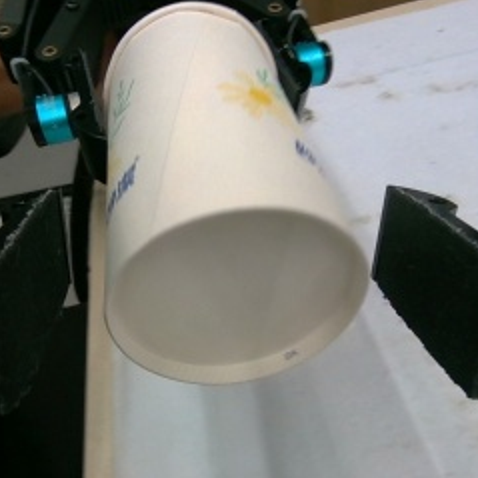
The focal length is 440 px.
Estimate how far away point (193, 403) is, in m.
0.20
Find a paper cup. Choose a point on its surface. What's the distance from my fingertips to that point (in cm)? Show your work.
Where the fingertips would meet: at (222, 262), depth: about 11.2 cm
Paper cup: at (237, 269), depth: about 7.6 cm
Ahead = object depth - fingertip depth = 7.6 - 11.2 = -3.6 cm
Right of the fingertips: about 0.0 cm
Down from the fingertips: about -0.1 cm
Straight-line distance = sqrt(ahead^2 + right^2 + down^2) = sqrt((-3.6)^2 + 0.0^2 + (-0.1)^2) = 3.6 cm
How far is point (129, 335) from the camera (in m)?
0.08
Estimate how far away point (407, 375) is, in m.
0.18
